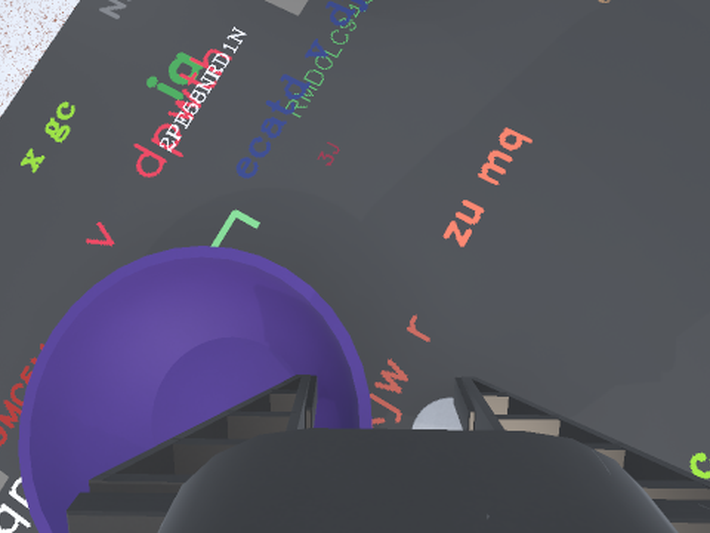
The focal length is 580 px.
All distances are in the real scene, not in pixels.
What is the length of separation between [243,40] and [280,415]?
13.1cm

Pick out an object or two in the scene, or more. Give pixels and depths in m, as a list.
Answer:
- bowl (173, 364): 0.174 m

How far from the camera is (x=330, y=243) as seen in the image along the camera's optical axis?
180mm

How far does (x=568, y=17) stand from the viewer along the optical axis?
0.608ft

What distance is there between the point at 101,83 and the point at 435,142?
0.387ft

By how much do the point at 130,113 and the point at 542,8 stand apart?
0.14m

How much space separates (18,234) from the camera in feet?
0.63

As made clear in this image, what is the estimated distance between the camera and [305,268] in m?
0.18

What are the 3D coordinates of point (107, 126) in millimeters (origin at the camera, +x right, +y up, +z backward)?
(-85, 48, -197)

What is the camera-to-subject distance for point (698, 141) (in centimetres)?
17.3

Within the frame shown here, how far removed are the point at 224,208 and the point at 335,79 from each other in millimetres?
56

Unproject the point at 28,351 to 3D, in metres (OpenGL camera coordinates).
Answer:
(-0.105, -0.027, -0.185)

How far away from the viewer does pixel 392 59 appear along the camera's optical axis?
19.0cm

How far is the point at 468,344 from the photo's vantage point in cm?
16.9

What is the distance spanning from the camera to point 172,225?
0.19 meters
